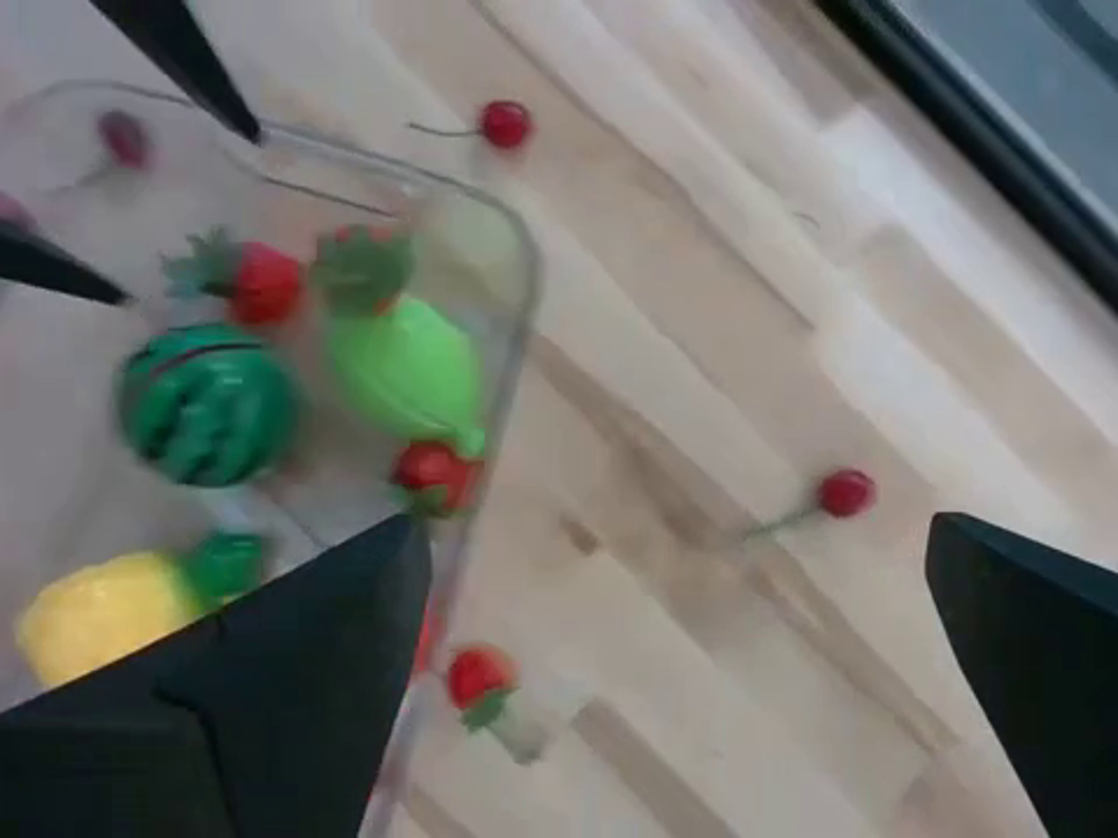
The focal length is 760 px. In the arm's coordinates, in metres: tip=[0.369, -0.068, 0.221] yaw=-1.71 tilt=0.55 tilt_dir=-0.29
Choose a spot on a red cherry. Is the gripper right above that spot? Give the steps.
Red cherry: at (848, 487)
Spot straight below the gripper: (608, 552)
Error right in the image ≈ 0.107 m
Error up in the image ≈ 0.029 m
Image right, in the arm's axes = (cos(yaw), sin(yaw)) = (cos(-1.71), sin(-1.71)) = (-0.139, -0.990)
Image up, in the arm's axes = (-sin(yaw), cos(yaw)) = (0.990, -0.139)
Move = error right · image right + error up · image up = 0.107 · (-0.139, -0.990) + 0.029 · (0.990, -0.139) = (0.014, -0.110) m
New position = tip + move = (0.369, -0.068) + (0.014, -0.110) = (0.383, -0.178) m
Length of the move = √(0.014² + (-0.110)²) = 0.111 m
Lined up (within 0.02 m)? 0.111 ≥ 0.02, so no
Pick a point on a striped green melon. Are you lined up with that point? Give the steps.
Striped green melon: at (206, 396)
Spot straight below the gripper: (608, 552)
Error right in the image ≈ -0.148 m
Error up in the image ≈ 0.053 m
Image right, in the arm's axes = (cos(yaw), sin(yaw)) = (cos(-1.71), sin(-1.71)) = (-0.139, -0.990)
Image up, in the arm's axes = (-sin(yaw), cos(yaw)) = (0.990, -0.139)
Move = error right · image right + error up · image up = -0.148 · (-0.139, -0.990) + 0.053 · (0.990, -0.139) = (0.073, 0.139) m
New position = tip + move = (0.369, -0.068) + (0.073, 0.139) = (0.442, 0.071) m
Length of the move = √(0.073² + 0.139²) = 0.157 m
Lined up (within 0.02 m)? 0.157 ≥ 0.02, so no
